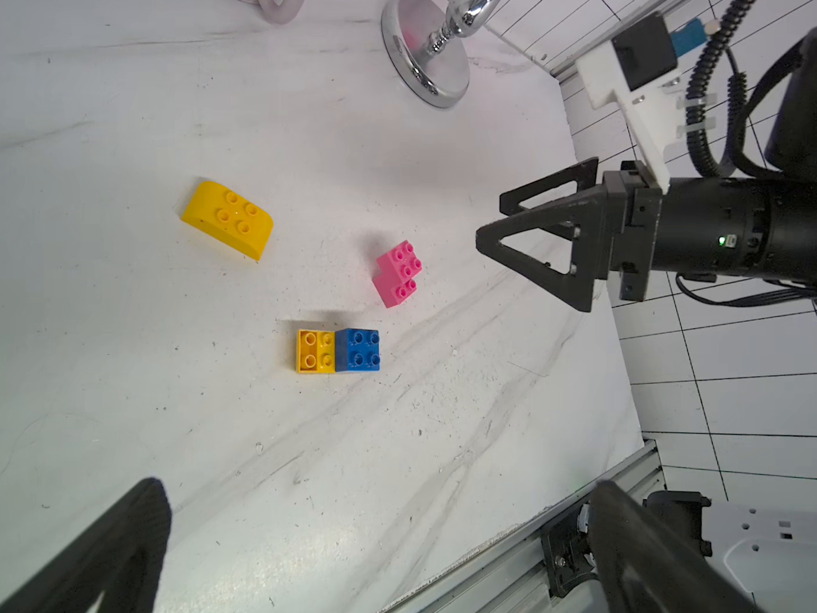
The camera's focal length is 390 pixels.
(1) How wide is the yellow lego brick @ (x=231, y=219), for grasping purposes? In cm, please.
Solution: 3.5
